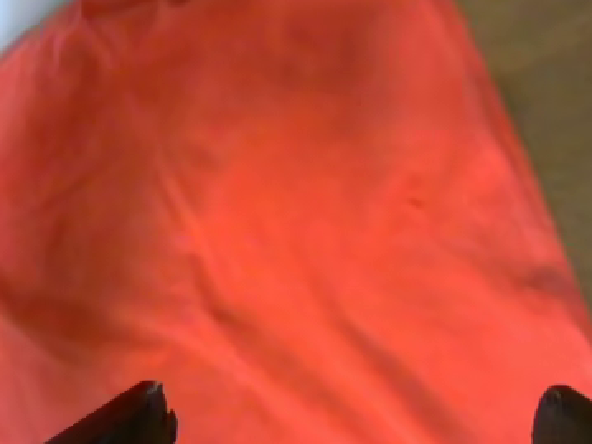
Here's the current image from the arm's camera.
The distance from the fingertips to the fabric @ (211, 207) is 212mm.
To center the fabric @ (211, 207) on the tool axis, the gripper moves 77mm left and 45mm down.
